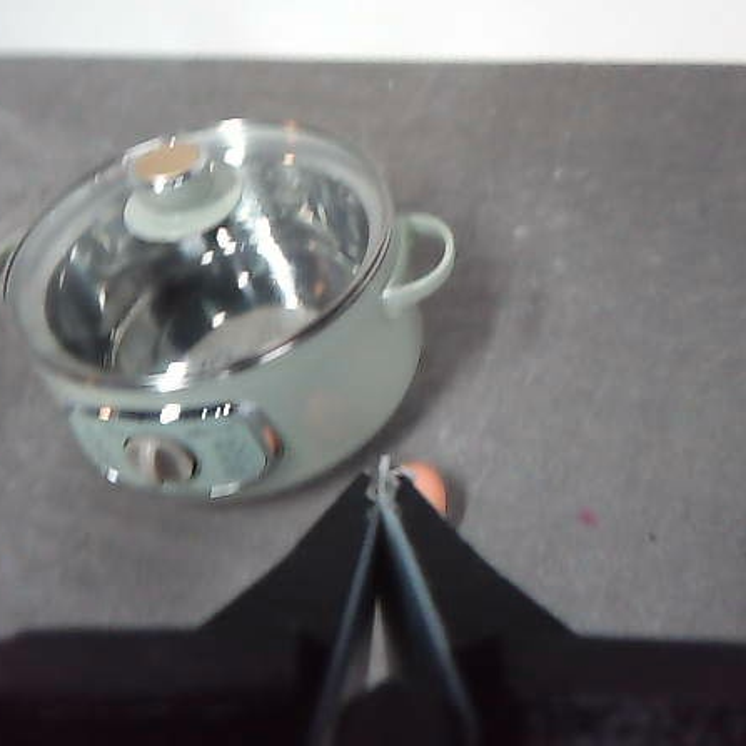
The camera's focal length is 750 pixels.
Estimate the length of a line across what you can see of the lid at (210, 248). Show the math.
True span ≈ 23.4 cm
Endpoints: (13, 312), (387, 192)
Apparent span = sqrt((387 - 13)^2 + (312 - 192)^2) = 393 px
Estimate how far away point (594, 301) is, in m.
0.555
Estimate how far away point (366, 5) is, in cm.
82.1
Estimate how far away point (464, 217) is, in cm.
64.1
